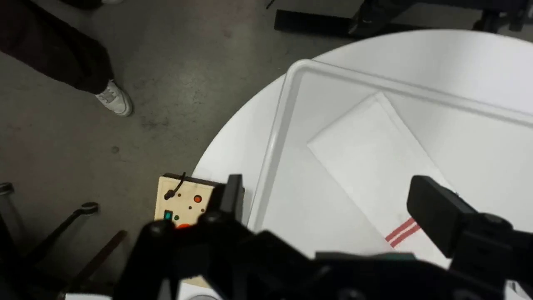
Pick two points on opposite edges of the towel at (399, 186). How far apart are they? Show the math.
True size ≈ 14.4 cm
Opposite edges: (364, 213), (432, 163)
Apparent size = √((432 - 364)² + (213 - 163)²) = 84 px
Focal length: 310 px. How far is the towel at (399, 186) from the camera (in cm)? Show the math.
Depth = focal length · true size / apparent size = 310 · 14.4 / 84 = 53.1 cm
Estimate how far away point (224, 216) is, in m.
0.115
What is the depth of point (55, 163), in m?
1.369
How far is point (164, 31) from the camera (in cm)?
122.8
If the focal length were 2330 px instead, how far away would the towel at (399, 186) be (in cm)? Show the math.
Depth = focal length · true size / apparent size = 2330 · 14.4 / 84 = 399.4 cm
